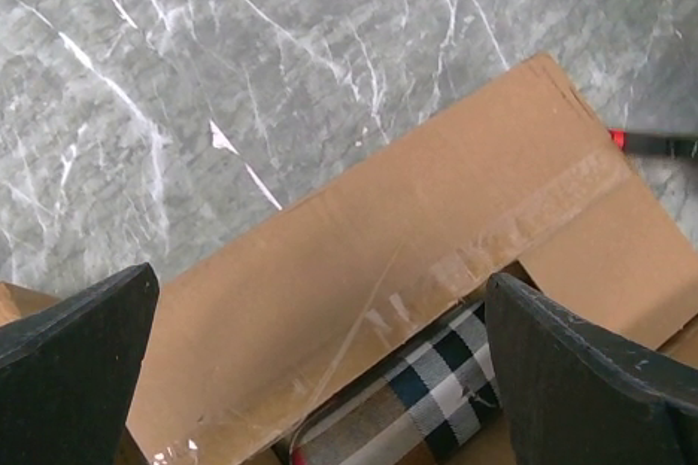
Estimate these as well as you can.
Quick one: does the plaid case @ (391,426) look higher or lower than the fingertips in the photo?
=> lower
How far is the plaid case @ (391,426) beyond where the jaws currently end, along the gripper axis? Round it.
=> 3cm
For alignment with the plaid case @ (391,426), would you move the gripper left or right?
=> right
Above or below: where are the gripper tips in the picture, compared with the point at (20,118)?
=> below
